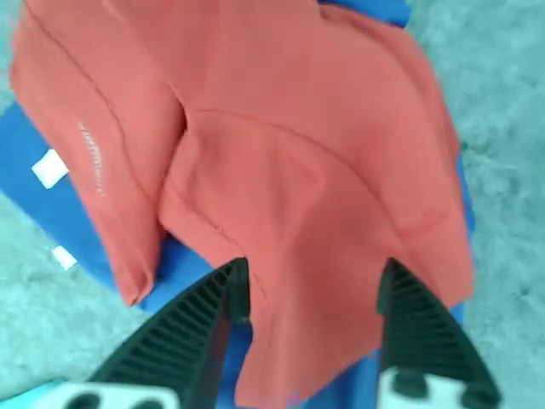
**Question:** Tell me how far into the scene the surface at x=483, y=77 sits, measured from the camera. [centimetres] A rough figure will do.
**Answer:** About 16cm from the camera.

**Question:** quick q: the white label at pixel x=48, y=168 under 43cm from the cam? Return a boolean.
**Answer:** True

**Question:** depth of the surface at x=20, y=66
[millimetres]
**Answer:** About 154mm.

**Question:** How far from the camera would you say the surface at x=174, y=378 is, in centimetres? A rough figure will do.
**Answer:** 8cm.

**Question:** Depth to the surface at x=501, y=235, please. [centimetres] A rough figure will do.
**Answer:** Maybe 18cm.

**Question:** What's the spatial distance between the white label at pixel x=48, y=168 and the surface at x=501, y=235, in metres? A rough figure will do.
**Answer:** Looks like 0.21m.

